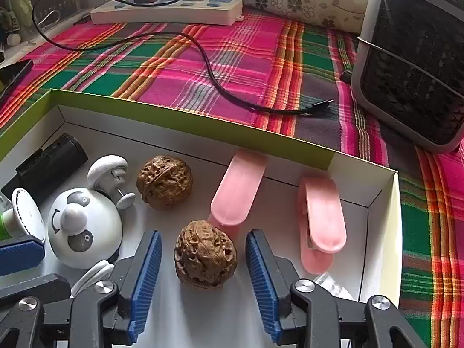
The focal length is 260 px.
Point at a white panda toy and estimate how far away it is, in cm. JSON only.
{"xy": [84, 226], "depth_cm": 11.7}
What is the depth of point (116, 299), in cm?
7.5
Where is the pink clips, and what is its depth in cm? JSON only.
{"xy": [237, 192], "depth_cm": 12.2}
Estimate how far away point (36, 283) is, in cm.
8.4
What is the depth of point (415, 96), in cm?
14.4
